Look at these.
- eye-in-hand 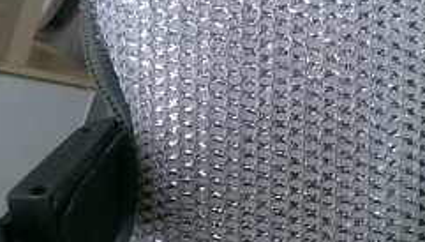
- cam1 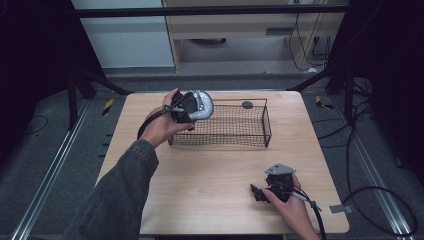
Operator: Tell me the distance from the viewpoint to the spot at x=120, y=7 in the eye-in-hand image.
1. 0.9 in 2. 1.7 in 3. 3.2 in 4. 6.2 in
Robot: 3
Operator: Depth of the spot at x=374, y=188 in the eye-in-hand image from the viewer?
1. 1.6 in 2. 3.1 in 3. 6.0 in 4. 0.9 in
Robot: 2
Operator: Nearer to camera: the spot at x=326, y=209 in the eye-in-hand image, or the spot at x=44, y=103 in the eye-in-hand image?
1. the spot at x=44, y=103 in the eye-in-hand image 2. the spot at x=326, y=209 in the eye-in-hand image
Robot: 2
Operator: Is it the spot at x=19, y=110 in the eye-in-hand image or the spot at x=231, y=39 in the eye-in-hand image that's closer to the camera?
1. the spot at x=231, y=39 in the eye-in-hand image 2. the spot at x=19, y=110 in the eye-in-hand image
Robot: 1
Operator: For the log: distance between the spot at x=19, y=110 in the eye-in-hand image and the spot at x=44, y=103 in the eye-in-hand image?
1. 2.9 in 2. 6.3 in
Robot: 1
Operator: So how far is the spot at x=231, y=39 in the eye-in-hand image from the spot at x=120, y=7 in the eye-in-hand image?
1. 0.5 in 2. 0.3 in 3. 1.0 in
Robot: 3
